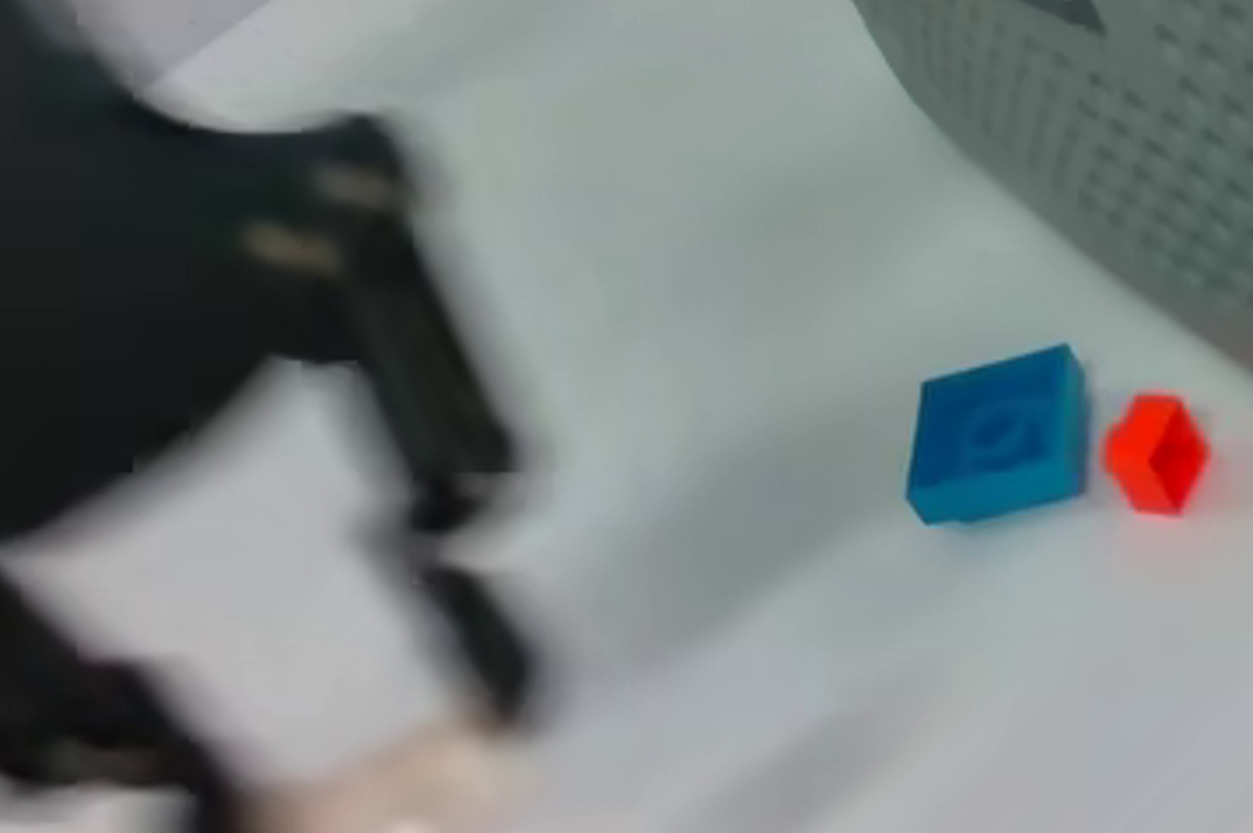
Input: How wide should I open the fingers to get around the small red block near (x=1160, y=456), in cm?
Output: Around 1.8 centimetres, I'd say.
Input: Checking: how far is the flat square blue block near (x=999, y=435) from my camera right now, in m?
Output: 0.397 metres, roughly.
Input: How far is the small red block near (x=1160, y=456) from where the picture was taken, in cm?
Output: About 37.2 centimetres.
